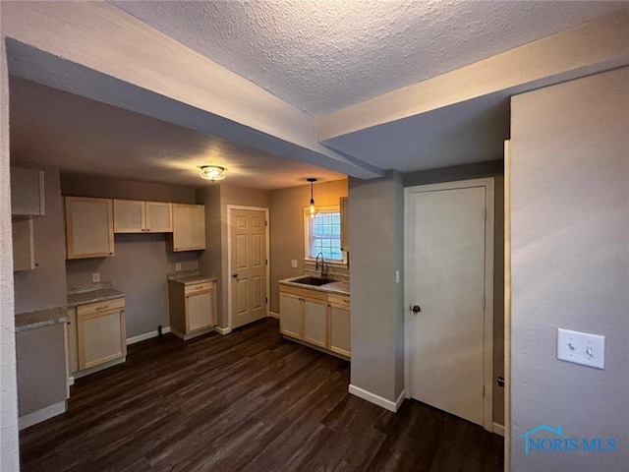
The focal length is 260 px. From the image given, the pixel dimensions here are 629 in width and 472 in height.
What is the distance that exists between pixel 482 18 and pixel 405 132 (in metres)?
0.64

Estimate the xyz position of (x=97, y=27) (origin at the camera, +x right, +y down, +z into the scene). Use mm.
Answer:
(-644, -621, 766)

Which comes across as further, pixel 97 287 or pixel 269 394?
pixel 97 287

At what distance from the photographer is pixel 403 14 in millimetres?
825

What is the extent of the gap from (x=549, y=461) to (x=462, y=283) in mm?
1406

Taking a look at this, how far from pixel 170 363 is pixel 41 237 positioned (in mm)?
1986

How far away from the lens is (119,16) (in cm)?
80

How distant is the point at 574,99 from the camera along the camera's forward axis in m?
0.98

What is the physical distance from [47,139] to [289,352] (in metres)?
3.31

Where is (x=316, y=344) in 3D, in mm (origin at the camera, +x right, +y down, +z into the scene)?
(34, 1489, 3533)

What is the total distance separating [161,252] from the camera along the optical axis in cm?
416

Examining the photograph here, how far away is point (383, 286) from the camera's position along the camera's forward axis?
8.11 ft

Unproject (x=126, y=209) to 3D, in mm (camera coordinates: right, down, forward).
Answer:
(-2561, -354, 3508)

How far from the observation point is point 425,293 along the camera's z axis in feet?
8.18

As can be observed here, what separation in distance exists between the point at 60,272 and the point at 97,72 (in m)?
3.03

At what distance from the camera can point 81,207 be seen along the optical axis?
10.3 feet

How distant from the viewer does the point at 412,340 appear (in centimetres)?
258

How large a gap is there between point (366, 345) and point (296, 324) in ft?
4.59

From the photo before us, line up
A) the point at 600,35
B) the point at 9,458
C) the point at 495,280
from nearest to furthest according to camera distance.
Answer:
the point at 9,458
the point at 600,35
the point at 495,280

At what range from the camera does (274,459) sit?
1901mm

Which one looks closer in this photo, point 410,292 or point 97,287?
point 410,292

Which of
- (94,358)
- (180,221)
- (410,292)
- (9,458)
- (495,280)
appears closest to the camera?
(9,458)
